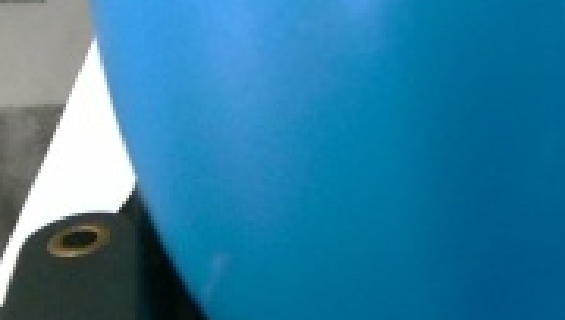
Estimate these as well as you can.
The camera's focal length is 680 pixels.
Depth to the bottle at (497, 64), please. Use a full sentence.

The bottle at (497, 64) lies at roughly 4.4 cm from the camera.

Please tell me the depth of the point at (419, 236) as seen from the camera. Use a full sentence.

The estimated depth of the point at (419, 236) from the camera is 5.0 cm.

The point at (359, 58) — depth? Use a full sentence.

Along the camera's viewing axis, the point at (359, 58) is 4.6 cm out.

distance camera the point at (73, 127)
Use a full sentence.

The estimated depth of the point at (73, 127) from the camera is 25.3 cm.

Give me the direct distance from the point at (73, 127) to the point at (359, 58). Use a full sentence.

The actual distance between the point at (73, 127) and the point at (359, 58) is close to 22.1 cm.

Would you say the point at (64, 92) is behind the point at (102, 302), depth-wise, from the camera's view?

Yes.

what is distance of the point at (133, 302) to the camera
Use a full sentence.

The image puts the point at (133, 302) at a depth of 7.2 cm.

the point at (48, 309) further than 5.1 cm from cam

Yes.

